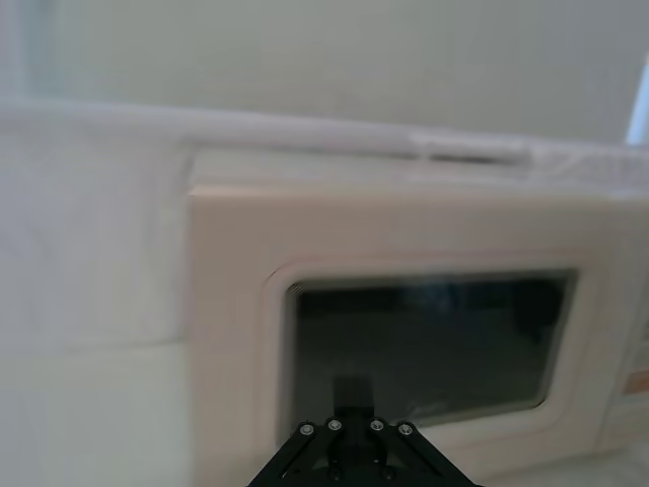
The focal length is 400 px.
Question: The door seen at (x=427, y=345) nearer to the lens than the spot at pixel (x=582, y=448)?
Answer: yes

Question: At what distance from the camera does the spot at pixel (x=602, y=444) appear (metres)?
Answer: I'd say 0.367 metres.

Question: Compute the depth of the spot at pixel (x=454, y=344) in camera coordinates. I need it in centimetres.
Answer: The spot at pixel (x=454, y=344) sits about 28.6 centimetres away.

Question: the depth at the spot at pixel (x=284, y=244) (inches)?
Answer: The spot at pixel (x=284, y=244) sits about 8.6 inches away.

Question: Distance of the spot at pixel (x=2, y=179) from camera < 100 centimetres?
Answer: yes

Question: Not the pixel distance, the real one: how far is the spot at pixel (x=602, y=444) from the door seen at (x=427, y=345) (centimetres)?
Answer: ~23.4 centimetres

